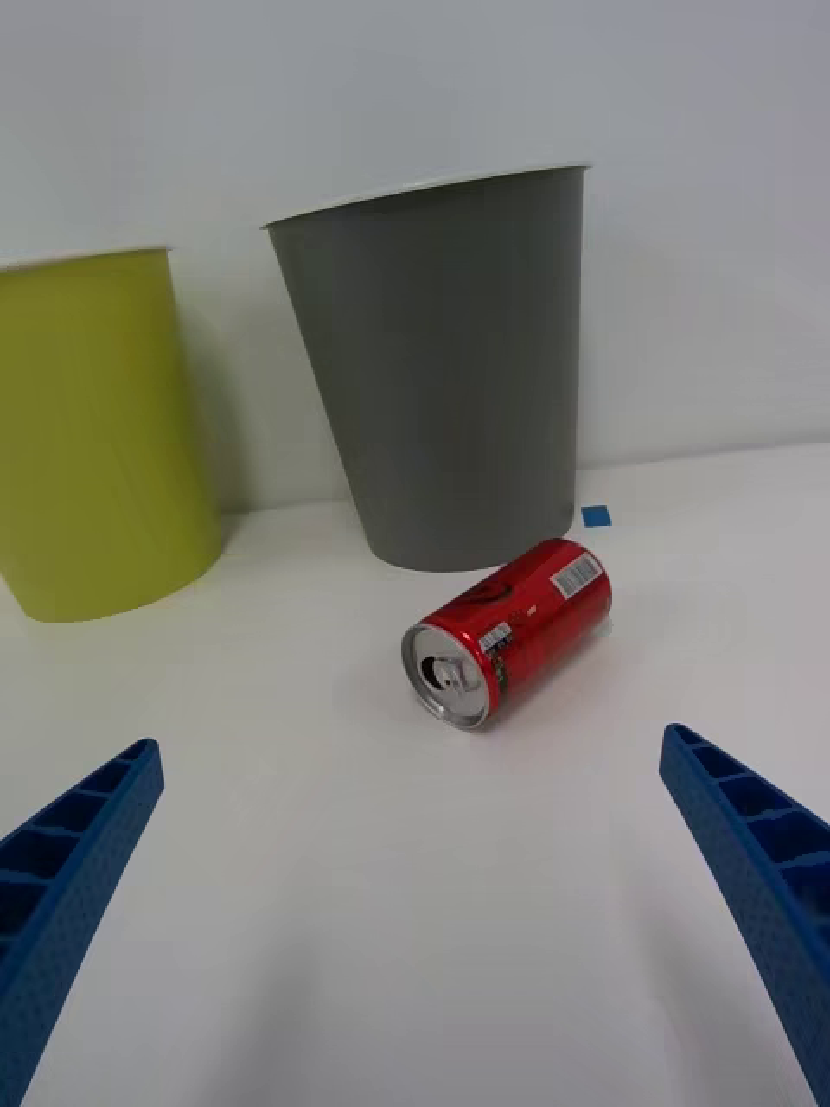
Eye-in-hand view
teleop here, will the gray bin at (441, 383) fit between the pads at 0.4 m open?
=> Yep.
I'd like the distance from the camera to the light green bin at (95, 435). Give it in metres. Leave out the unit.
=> 0.419
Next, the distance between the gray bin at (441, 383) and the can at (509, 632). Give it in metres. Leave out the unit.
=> 0.161
